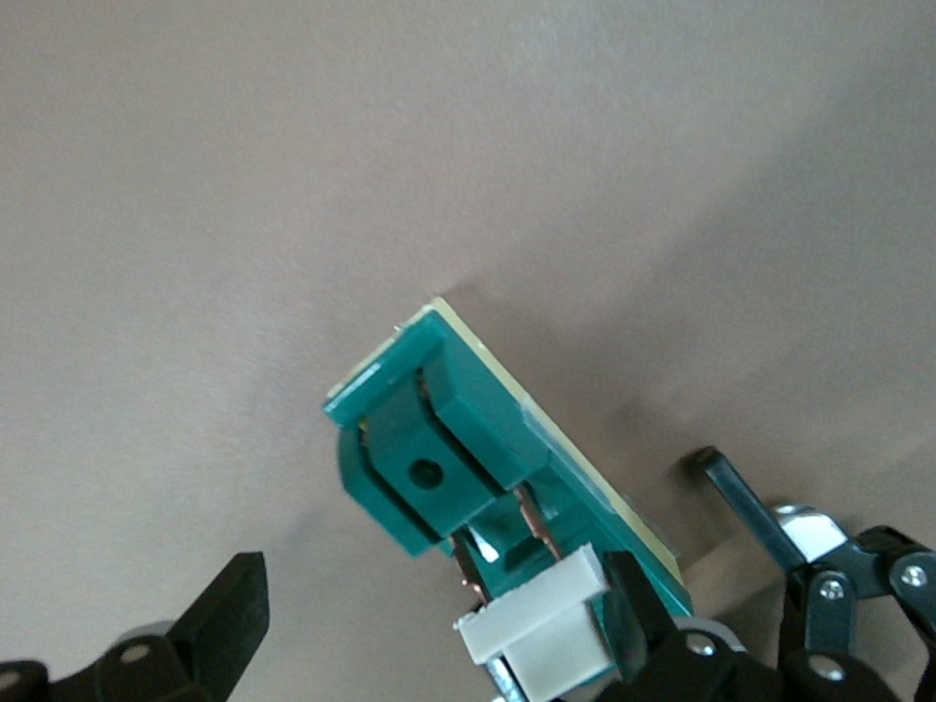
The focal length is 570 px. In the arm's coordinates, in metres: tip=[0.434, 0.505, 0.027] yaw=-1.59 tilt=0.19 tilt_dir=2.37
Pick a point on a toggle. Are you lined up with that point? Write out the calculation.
Toggle: at (541, 631)
Where the gripper would land: (450, 505)
Error right in the image ≈ 0.030 m
Error up in the image ≈ -0.008 m
Image right, in the arm's axes = (cos(yaw), sin(yaw)) = (cos(-1.59), sin(-1.59)) = (-0.019, -1.000)
Image up, in the arm's axes = (-sin(yaw), cos(yaw)) = (1.000, -0.019)
Move = error right × image right + error up × image up = 0.030 × (-0.019, -1.000) + (-0.008) × (1.000, -0.019) = (-0.009, -0.030) m
New position = tip + move = (0.434, 0.505) + (-0.009, -0.030) = (0.425, 0.475) m
Length of the move = √((-0.009)² + (-0.030)²) = 0.031 m
Lined up (within 0.02 m)? 0.031 ≥ 0.02, so no
